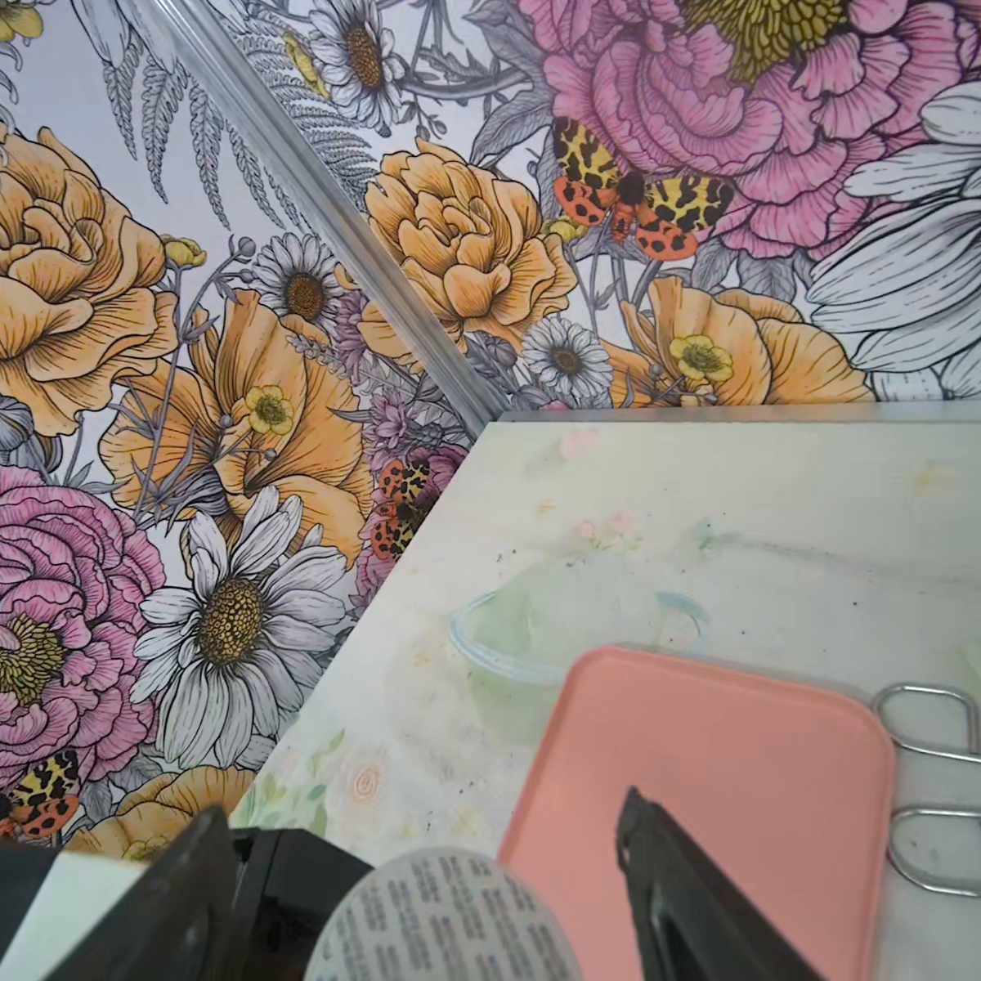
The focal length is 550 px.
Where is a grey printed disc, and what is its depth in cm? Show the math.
Position in the image: (441, 918)
Edge pixels: (332, 914), (553, 914)
Span in the image = 553 − 332 = 221 px
Actual span ≈ 4.2 cm
Depth = focal length × actual span ÷ span in the image = 550 × 4.2 ÷ 221 = 10.5 cm
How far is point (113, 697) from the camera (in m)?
0.63
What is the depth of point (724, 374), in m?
0.57
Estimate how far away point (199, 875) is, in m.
0.08
